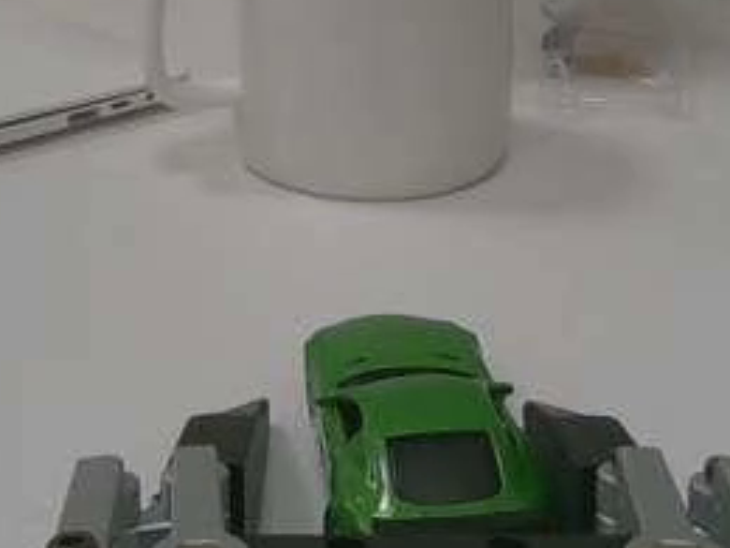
> The green toy car at [419, 417] and the white mug at [372, 21]: distance?
A) 10.6 in
B) 5.9 in
B
> Out of the white mug at [372, 21] and the green toy car at [419, 417], which is closer in?
A) the green toy car
B) the white mug
A
> From this vantage point, how far off is pixel [683, 21]?
A) 20.0 in
B) 53.9 in
C) 32.8 in
A
> What's the distance between pixel [245, 214] and pixel [71, 445]?
A) 2.4 in
B) 8.7 in
C) 4.6 in
D) 16.5 in
C
> What's the z-distance of pixel [301, 313] from the camera?
A) 3.7 in
B) 10.9 in
C) 6.3 in
D) 18.7 in
B
> At what distance from the camera does pixel [54, 279] appear?
A) 11.3 in
B) 7.5 in
A
> At what distance from the camera does pixel [245, 214] appear?
A) 21.8 in
B) 7.6 in
C) 12.9 in
D) 4.5 in
C
